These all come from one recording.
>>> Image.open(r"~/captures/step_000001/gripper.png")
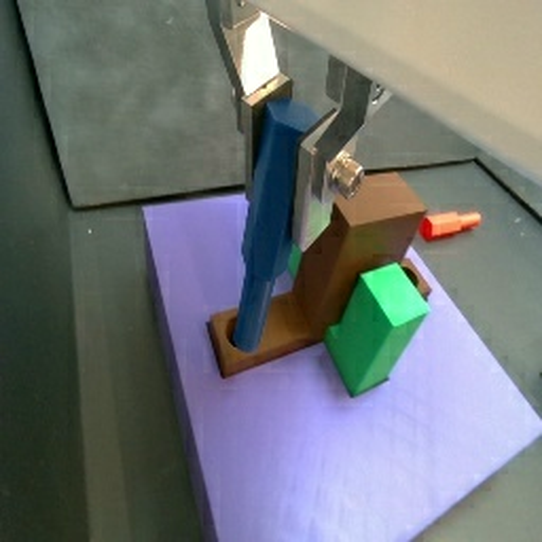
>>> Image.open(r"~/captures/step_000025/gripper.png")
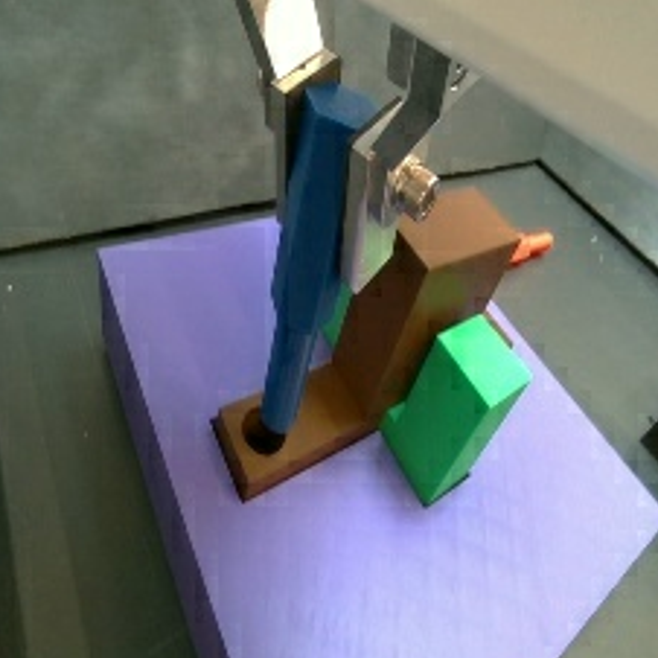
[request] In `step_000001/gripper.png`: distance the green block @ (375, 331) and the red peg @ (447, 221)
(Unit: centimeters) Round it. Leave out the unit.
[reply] 30
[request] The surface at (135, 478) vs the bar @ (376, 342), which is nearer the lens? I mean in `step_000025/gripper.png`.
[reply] bar @ (376, 342)
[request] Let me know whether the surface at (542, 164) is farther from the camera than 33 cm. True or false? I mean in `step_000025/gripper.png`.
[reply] True.
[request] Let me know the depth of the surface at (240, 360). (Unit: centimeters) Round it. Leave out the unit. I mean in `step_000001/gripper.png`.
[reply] 20
